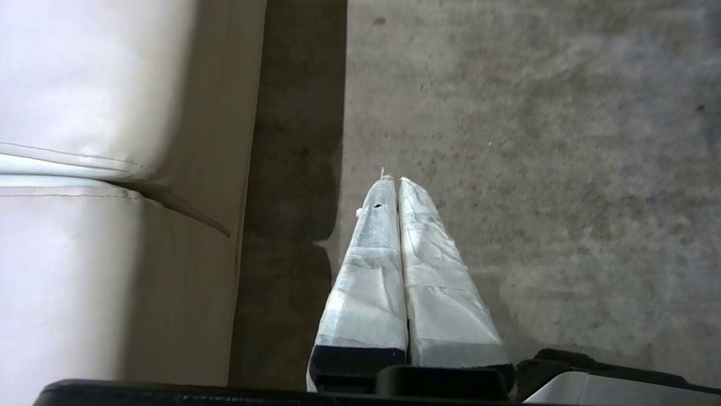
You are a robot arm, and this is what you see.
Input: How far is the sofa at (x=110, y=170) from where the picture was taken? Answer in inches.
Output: 9.3 inches.
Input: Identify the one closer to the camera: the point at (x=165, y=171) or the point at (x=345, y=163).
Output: The point at (x=165, y=171).
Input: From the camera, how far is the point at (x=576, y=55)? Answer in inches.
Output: 29.7 inches.
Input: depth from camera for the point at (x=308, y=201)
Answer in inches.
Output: 25.7 inches.
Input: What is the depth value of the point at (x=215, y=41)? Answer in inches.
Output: 12.7 inches.
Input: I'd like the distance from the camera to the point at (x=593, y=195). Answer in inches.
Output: 26.8 inches.
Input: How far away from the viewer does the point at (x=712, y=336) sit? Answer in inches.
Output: 24.7 inches.
